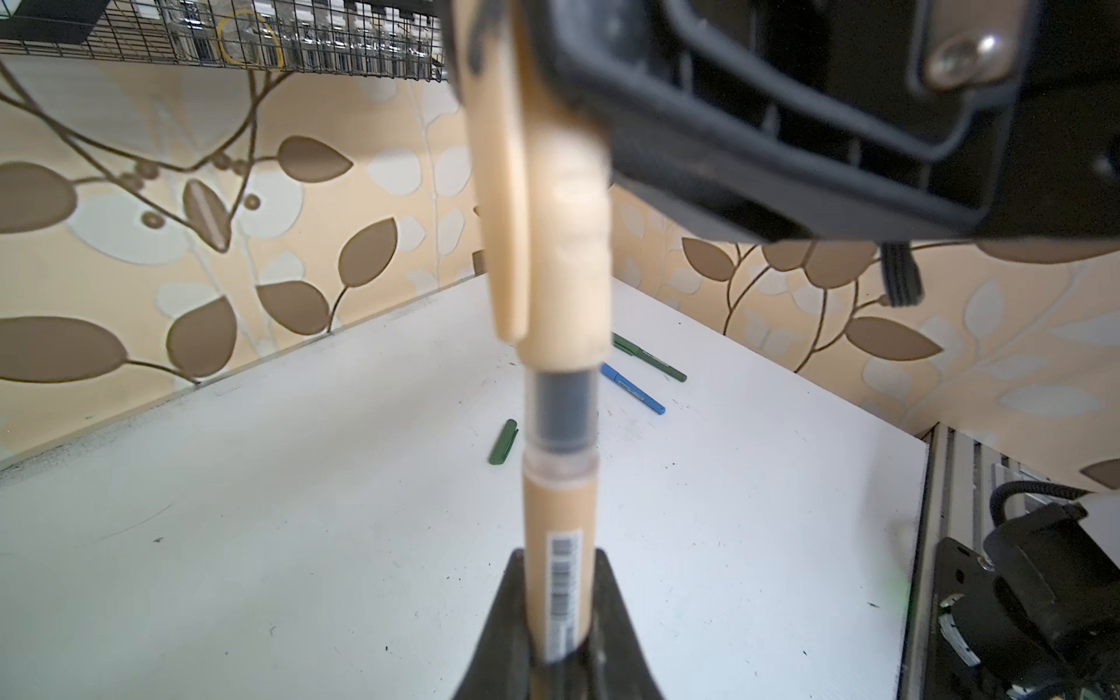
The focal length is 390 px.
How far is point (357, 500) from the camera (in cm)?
38.9
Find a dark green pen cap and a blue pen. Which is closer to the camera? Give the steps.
Dark green pen cap: pixel (503, 442), depth ≈ 44.9 cm
Blue pen: pixel (633, 389), depth ≈ 53.6 cm
Depths: 44.9 < 53.6
Closer to the camera: dark green pen cap
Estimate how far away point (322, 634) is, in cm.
30.6
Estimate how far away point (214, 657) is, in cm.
28.9
